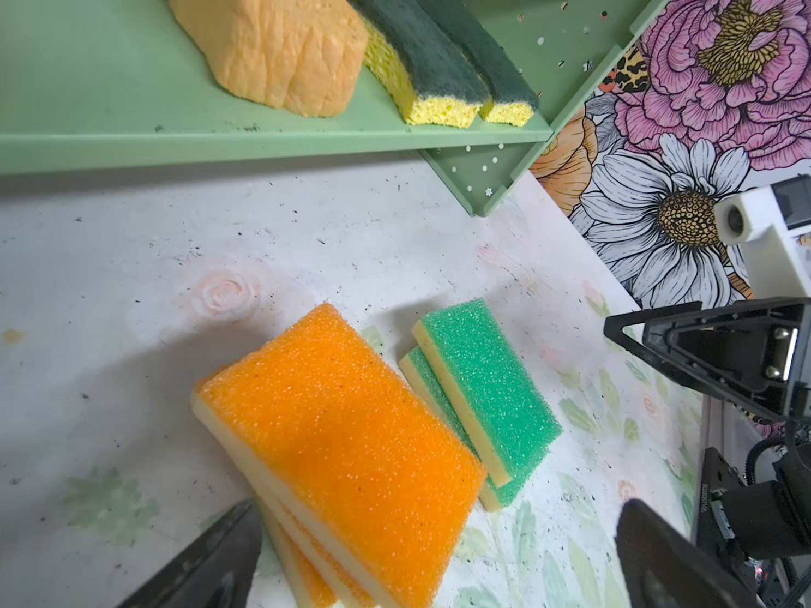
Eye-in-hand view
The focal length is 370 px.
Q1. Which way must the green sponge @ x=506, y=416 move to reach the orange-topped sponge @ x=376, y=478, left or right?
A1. Left.

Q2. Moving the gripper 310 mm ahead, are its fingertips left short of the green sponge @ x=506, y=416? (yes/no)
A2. No.

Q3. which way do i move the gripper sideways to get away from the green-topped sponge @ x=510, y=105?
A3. Left.

